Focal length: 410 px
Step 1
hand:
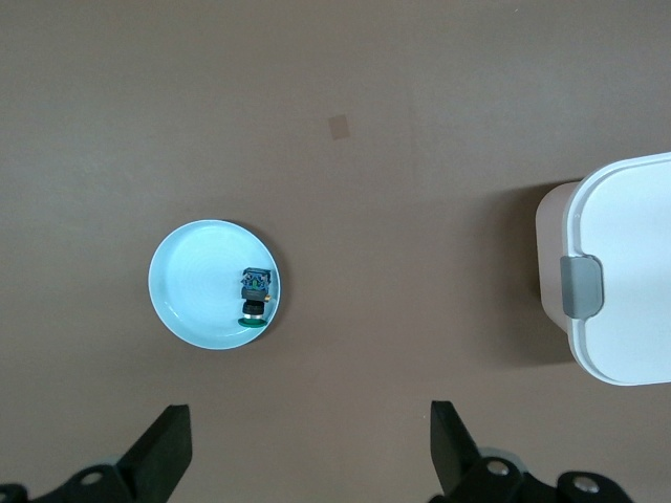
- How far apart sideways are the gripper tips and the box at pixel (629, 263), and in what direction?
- 0.297 meters right
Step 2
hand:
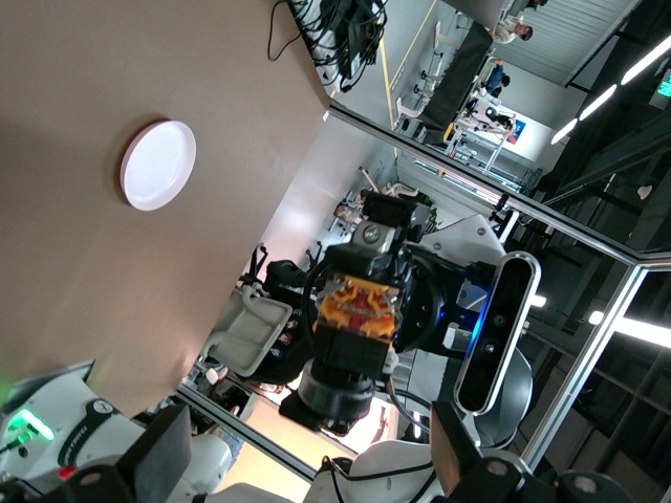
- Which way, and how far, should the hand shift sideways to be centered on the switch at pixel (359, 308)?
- 0.023 meters right
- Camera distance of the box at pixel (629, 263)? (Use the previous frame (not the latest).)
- 0.398 meters
